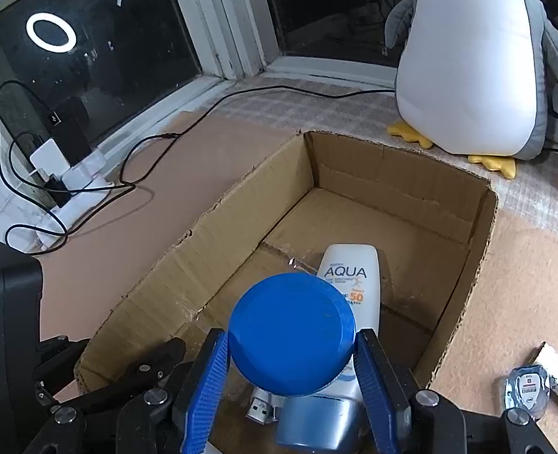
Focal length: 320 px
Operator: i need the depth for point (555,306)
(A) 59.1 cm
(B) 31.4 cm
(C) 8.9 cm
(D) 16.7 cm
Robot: (D) 16.7 cm
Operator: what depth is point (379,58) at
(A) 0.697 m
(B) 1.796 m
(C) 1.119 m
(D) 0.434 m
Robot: (D) 0.434 m
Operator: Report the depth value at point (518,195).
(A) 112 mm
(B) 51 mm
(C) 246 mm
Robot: (C) 246 mm
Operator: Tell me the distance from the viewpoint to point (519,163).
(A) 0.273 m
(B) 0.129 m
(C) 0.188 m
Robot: (A) 0.273 m
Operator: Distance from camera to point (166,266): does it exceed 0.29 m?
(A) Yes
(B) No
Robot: (B) No
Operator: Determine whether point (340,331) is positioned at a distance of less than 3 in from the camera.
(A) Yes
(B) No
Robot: (B) No
